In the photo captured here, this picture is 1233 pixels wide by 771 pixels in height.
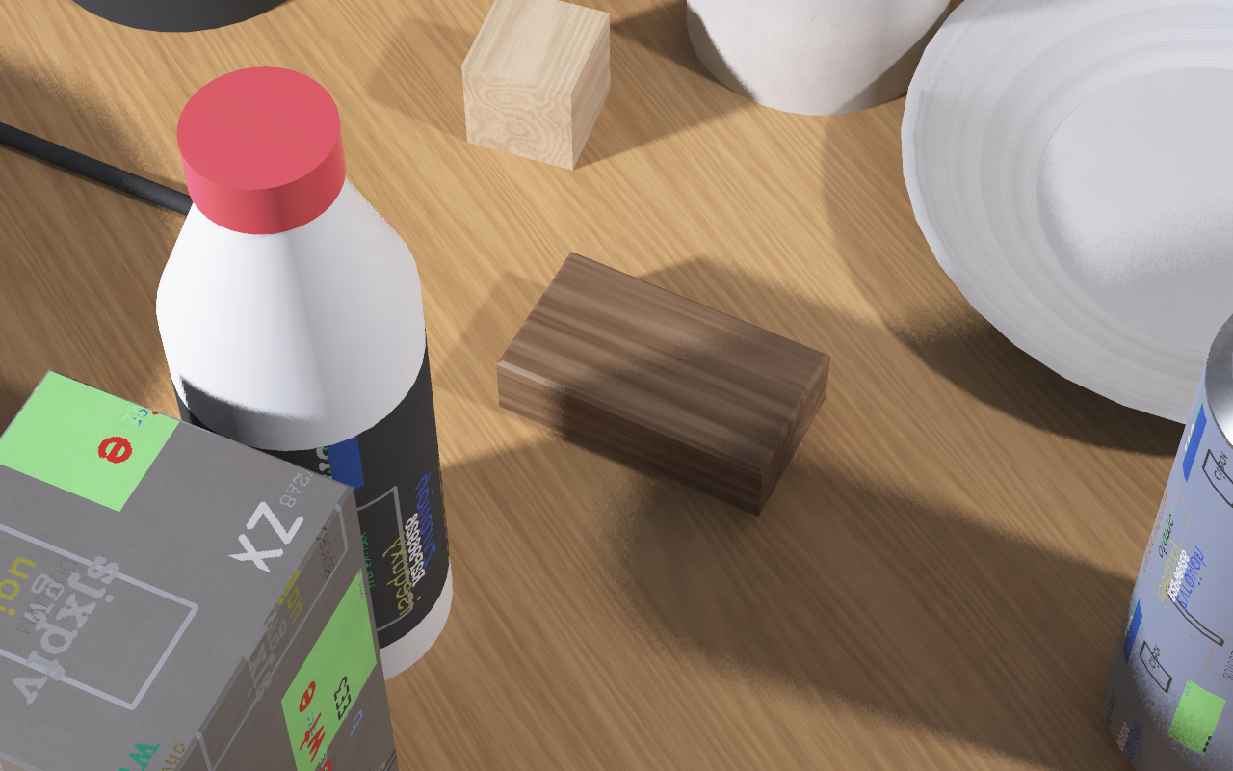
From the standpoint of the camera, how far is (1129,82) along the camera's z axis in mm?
692

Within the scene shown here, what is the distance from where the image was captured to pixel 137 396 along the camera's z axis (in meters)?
0.637

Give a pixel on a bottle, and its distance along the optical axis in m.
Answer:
(309, 331), 0.486 m

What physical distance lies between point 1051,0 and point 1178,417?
14.3 centimetres

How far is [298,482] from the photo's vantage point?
0.474m

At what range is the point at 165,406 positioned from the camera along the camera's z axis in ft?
2.086

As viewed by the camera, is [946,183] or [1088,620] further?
[946,183]

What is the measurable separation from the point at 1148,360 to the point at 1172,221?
51 millimetres

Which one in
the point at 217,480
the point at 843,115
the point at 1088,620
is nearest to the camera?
the point at 217,480

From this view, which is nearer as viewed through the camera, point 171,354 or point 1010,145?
point 171,354

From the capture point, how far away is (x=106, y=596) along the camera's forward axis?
460 millimetres

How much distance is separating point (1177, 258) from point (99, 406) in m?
0.301

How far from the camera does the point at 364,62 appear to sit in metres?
0.703

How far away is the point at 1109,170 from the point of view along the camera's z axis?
0.674m

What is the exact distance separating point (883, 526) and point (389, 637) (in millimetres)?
125

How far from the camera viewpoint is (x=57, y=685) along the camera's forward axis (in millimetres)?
449

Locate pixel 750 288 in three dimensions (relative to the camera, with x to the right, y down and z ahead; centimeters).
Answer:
(3.5, -2.5, 65.7)

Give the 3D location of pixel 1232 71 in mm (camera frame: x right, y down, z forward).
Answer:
(169, -86, 694)
